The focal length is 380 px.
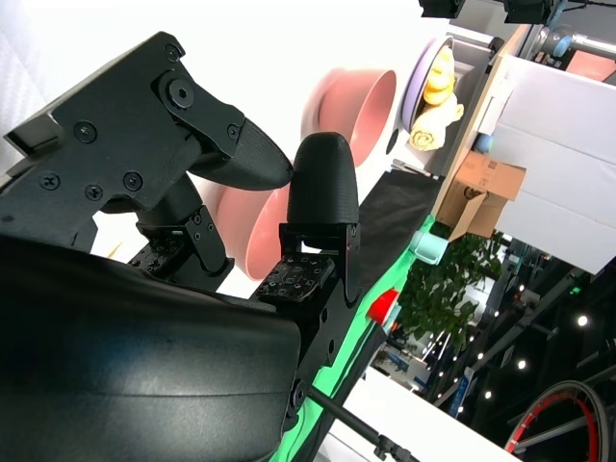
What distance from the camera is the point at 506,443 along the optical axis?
15.405ft

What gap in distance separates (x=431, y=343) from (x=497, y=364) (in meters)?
1.15

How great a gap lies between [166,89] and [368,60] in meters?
0.46

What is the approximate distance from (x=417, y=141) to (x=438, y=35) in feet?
0.69

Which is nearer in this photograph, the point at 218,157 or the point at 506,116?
the point at 218,157

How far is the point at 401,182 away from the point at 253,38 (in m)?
0.85

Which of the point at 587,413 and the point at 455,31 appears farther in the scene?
the point at 587,413

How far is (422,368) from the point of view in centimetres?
447.1

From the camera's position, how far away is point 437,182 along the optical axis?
1110 millimetres

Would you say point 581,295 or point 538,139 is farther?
point 581,295

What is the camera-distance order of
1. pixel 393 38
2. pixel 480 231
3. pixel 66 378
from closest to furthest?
1. pixel 66 378
2. pixel 393 38
3. pixel 480 231

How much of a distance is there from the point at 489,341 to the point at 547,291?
94.2 centimetres

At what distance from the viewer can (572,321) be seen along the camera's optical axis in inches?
172.45

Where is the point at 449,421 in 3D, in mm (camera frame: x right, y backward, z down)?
(689, -1876, 938)

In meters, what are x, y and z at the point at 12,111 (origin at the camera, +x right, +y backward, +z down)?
(-0.131, -0.165, -0.054)

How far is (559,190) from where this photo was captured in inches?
82.99

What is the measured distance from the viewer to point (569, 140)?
1900 millimetres

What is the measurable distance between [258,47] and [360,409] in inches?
76.43

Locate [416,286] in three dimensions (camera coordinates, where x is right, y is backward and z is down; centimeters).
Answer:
(108.9, -391.8, 55.0)

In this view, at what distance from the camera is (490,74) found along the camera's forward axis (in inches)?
61.20

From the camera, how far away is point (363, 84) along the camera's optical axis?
37.4 centimetres

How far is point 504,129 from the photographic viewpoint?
202.3 centimetres

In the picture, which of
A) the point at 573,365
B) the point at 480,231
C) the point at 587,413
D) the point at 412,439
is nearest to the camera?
the point at 412,439
